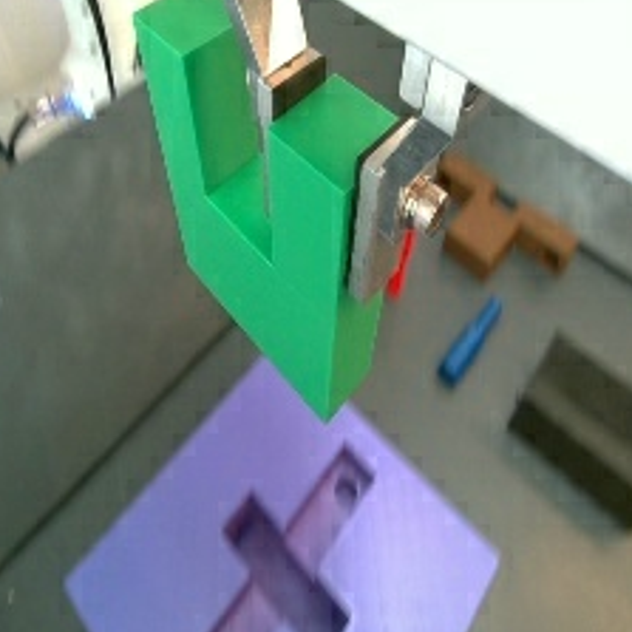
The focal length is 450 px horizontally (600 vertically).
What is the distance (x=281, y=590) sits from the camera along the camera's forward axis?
1.136 feet

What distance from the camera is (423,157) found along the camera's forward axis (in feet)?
0.369

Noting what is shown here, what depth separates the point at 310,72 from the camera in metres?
0.142

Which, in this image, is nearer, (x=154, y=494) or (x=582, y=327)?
(x=154, y=494)

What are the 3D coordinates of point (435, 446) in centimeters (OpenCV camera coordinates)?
(11.5, 9.5, 43.2)

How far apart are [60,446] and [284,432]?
0.673 feet

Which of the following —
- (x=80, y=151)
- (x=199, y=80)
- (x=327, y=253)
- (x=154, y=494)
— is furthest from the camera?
(x=80, y=151)

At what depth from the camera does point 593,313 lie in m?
0.513

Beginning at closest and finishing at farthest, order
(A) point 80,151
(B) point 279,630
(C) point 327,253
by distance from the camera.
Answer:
1. (C) point 327,253
2. (B) point 279,630
3. (A) point 80,151

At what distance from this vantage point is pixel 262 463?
0.363m

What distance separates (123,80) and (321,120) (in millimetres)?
502

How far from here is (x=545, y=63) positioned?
0.067m

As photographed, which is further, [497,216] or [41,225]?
[497,216]

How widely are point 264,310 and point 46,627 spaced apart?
12.40 inches

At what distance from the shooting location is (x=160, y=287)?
0.443 m

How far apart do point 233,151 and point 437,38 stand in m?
0.127

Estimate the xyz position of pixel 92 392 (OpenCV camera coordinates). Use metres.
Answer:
(-0.209, 0.054, 0.405)

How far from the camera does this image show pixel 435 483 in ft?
1.357

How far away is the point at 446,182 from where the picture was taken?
597mm

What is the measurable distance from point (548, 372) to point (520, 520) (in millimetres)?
123

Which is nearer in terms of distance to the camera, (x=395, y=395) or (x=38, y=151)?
(x=38, y=151)

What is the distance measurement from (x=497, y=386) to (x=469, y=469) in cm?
8.2

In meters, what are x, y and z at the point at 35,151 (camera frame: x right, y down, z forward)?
(-0.248, -0.109, 0.382)
